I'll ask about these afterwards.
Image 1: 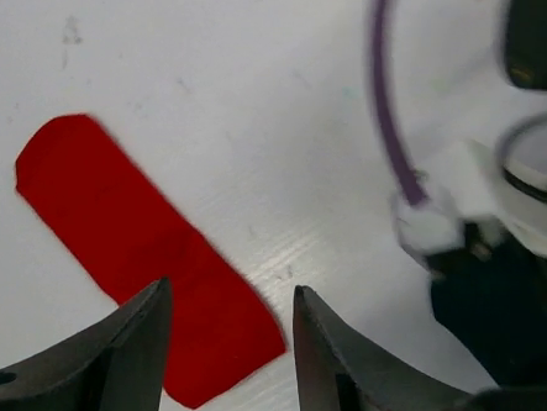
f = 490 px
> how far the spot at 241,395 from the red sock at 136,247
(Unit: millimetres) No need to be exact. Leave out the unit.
123
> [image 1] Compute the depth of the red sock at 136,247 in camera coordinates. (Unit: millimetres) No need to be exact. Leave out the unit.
331
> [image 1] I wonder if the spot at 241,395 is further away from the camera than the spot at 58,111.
no
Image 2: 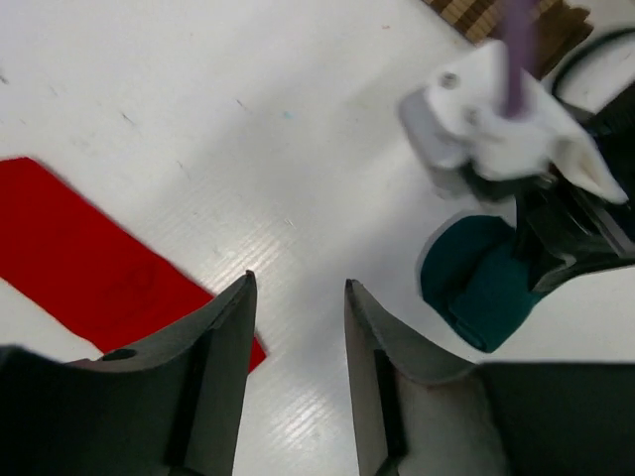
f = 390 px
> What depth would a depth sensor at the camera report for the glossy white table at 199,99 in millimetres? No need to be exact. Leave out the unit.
291
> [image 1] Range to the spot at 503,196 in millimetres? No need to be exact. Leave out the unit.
186
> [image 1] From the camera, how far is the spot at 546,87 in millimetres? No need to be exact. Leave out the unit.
147
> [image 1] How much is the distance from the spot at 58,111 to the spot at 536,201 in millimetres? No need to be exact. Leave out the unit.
328
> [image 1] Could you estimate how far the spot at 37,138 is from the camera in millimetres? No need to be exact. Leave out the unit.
361
